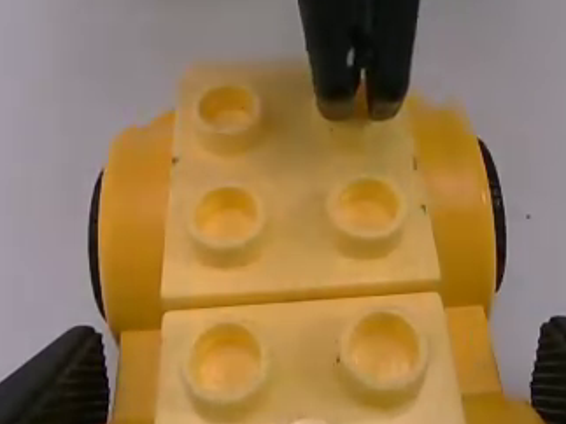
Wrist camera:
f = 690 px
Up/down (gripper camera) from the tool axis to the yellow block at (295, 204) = Up
